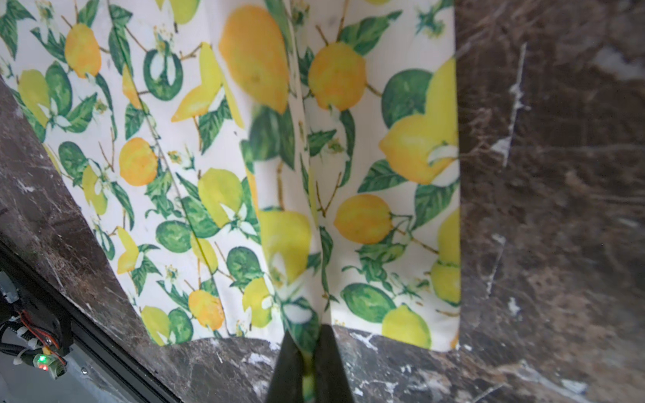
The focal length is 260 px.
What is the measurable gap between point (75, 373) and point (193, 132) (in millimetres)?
384

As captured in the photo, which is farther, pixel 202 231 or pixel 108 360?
pixel 108 360

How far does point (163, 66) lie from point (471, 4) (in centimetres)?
12.3

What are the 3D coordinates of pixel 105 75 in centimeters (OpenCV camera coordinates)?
(-11.3, -6.1, 12.7)

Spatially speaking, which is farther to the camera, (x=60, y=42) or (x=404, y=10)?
(x=60, y=42)

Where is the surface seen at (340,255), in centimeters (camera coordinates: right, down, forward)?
(0.8, 2.3, 11.9)

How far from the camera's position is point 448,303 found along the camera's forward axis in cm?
11.1

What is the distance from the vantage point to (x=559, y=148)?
0.276 feet

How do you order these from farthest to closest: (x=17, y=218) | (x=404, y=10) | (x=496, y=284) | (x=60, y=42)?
(x=17, y=218) → (x=60, y=42) → (x=496, y=284) → (x=404, y=10)

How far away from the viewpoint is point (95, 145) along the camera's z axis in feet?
0.484

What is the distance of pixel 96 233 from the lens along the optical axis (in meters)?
0.183

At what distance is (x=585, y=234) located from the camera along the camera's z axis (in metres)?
0.089

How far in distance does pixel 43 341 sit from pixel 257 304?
309mm

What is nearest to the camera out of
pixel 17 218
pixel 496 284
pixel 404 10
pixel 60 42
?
pixel 404 10

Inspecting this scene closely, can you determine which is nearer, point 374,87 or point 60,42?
point 374,87

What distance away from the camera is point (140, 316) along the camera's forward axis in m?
0.199

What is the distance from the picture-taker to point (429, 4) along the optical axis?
0.264 feet

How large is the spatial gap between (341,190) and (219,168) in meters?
0.061

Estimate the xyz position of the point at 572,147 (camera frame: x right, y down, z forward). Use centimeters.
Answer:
(7.7, -1.6, 8.3)

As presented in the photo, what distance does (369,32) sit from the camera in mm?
87

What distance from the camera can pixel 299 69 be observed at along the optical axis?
0.309 ft

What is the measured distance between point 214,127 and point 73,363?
0.372 m

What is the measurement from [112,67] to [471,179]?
6.75 inches
